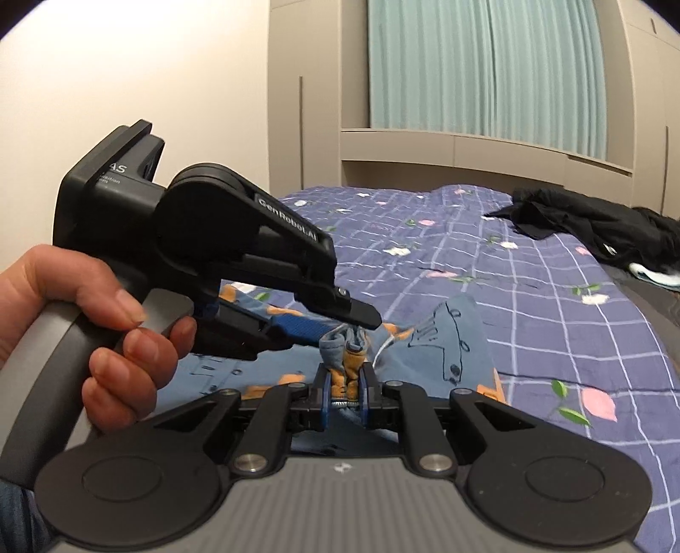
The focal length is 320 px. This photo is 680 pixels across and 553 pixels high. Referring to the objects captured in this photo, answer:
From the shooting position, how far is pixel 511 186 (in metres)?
1.570

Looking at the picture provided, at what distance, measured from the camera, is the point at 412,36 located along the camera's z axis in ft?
5.479

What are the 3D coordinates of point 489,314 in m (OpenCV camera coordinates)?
(0.163, 0.019, 0.326)

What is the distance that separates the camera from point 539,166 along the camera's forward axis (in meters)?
1.409

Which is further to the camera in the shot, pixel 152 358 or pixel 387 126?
pixel 387 126

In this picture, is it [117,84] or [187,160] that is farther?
[187,160]

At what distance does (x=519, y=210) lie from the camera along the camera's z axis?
711 millimetres

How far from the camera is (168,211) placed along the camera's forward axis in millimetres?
114

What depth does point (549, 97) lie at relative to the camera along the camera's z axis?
4.878 ft

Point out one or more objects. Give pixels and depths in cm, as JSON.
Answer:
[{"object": "bed", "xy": [553, 298], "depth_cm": 37.0}]

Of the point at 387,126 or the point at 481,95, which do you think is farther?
the point at 387,126

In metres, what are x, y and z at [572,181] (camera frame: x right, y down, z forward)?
(1.295, -0.652, 1.357)

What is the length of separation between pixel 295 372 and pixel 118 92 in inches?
60.57

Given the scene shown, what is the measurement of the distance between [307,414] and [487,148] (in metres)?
1.843

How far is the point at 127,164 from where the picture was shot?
0.117 meters

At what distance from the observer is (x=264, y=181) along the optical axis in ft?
6.694

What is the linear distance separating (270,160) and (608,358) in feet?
7.187

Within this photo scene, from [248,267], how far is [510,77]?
7.742 feet
